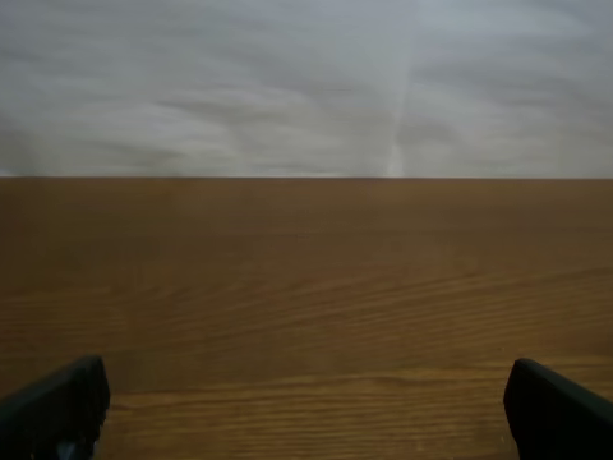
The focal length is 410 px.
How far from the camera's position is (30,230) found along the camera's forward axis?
469 mm

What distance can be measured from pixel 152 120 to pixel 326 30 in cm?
27.1

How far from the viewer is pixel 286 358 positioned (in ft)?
1.086

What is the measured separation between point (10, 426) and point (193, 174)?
58.8cm

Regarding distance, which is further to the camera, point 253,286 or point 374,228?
point 374,228

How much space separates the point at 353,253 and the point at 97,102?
40.4cm

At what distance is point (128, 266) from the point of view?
42.4 cm

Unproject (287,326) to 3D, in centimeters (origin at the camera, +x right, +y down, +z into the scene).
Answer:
(-1.6, 8.5, 36.4)

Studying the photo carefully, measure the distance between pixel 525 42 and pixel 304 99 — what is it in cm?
33.2

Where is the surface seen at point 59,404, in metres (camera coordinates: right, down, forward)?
(-0.049, 0.035, 0.082)

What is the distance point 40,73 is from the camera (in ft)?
1.748

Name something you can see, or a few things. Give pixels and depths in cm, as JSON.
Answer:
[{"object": "pale grey wall", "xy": [284, 77], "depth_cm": 57.8}]

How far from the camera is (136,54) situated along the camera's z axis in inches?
21.20

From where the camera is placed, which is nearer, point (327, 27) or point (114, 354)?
point (114, 354)

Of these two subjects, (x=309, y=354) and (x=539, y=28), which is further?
(x=539, y=28)

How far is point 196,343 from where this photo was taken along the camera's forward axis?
0.338 m

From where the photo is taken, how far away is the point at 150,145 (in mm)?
600

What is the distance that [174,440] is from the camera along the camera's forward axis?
26.4 centimetres
